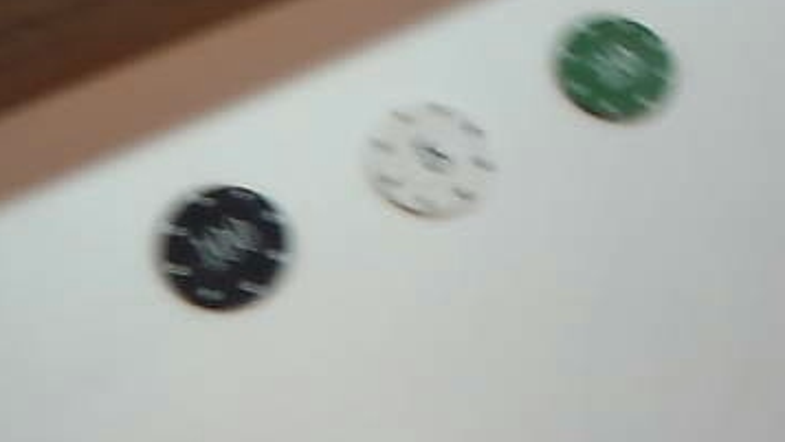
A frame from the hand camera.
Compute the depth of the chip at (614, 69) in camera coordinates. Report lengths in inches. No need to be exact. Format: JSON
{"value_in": 13}
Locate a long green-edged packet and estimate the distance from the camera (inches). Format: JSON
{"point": null, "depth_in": null}
